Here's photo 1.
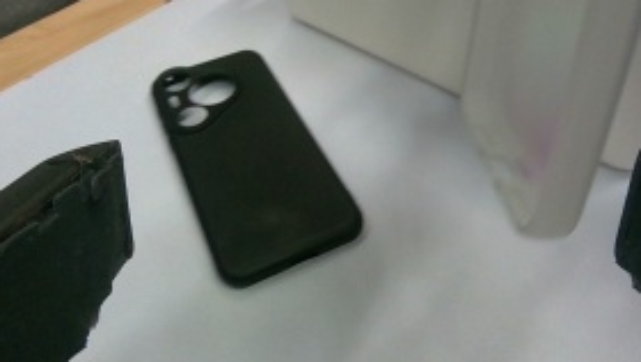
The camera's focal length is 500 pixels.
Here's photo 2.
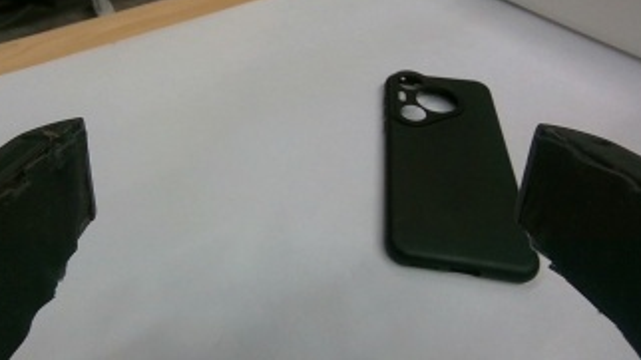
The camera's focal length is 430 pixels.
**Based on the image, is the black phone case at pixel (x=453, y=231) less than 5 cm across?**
No

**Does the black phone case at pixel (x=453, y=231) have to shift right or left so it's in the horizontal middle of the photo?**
left

